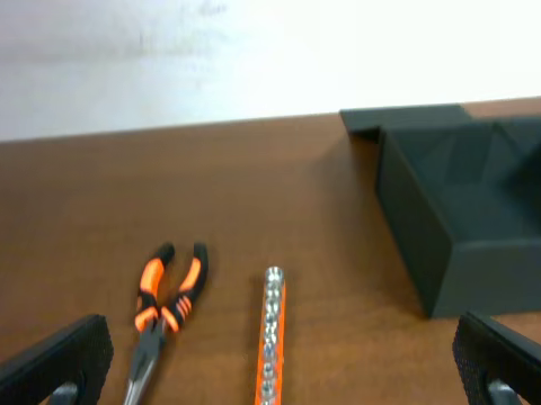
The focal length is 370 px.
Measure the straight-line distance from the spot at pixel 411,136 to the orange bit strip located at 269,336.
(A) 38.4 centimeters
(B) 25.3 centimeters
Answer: (B) 25.3 centimeters
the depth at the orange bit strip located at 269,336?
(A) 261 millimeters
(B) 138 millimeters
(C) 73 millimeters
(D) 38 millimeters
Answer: (A) 261 millimeters
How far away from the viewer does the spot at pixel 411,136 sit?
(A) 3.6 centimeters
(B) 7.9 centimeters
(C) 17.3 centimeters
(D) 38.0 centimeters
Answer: (D) 38.0 centimeters
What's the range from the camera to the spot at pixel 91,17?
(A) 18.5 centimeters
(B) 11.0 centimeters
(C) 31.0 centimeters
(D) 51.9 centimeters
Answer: (D) 51.9 centimeters
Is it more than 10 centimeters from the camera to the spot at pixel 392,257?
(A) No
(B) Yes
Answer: (B) Yes
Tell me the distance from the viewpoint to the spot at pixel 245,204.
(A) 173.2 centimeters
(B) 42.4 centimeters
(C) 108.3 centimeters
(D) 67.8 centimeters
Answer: (B) 42.4 centimeters
